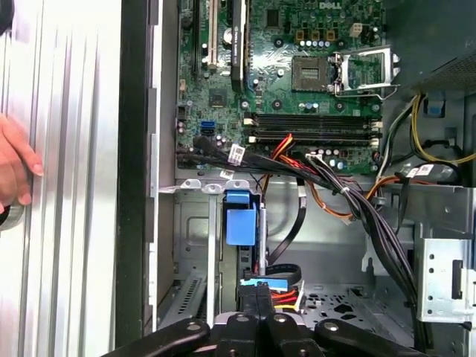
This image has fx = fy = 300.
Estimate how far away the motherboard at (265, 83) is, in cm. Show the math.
Physical span ≈ 21.4 cm
Opposite edges: (178, 81), (358, 86)
Span in the image = √((358 − 178)² + (86 − 81)²) = 180 px
Depth = focal length × physical span ÷ span in the image = 300 × 21.4 ÷ 180 = 35.7 cm
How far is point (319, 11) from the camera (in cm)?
35.0
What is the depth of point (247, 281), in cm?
21.9
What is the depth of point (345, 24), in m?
0.349
